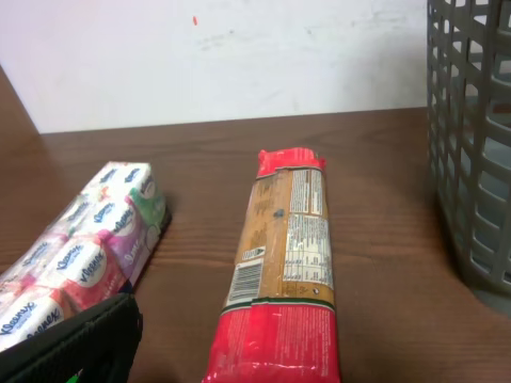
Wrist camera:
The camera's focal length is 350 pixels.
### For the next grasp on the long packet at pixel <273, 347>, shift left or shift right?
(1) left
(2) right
1

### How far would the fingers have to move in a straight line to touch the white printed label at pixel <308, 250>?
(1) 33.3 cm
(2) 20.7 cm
2

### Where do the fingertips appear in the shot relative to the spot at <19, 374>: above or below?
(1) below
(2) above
2

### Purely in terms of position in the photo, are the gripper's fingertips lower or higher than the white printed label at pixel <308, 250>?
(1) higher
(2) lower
2

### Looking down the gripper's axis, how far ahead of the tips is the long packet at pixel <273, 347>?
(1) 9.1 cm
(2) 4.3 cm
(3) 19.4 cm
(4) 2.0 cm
1

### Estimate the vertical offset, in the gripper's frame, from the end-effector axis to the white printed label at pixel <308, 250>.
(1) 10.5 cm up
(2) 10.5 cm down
2

